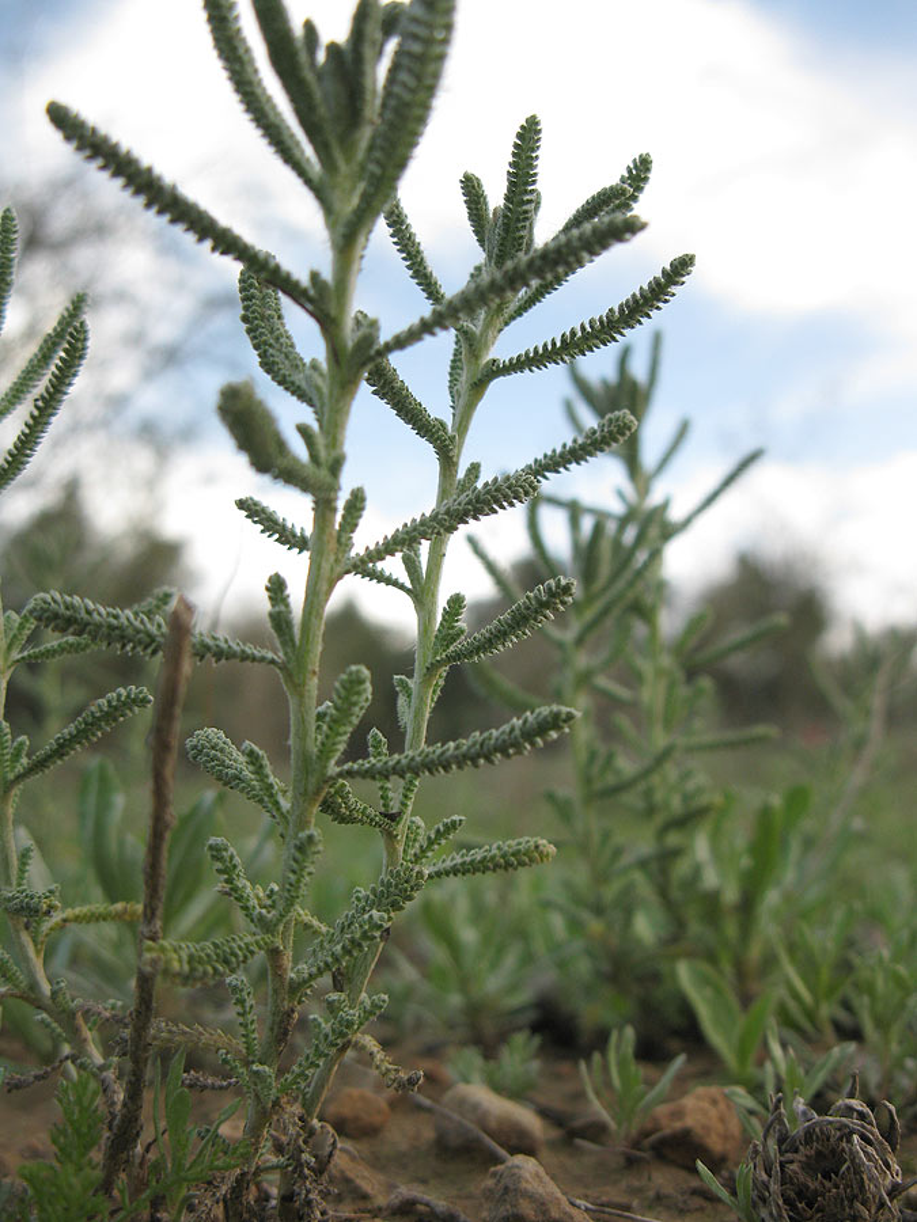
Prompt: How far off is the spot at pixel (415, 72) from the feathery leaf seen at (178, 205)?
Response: 3.9 centimeters

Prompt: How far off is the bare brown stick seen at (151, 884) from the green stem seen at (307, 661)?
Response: 4.3 centimeters

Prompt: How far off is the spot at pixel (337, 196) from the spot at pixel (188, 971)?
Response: 12.4 centimeters

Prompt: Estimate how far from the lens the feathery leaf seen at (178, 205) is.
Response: 20.3 centimeters

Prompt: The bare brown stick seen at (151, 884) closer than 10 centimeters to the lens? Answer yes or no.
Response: No

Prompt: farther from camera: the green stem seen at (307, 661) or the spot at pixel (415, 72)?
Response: The green stem seen at (307, 661)

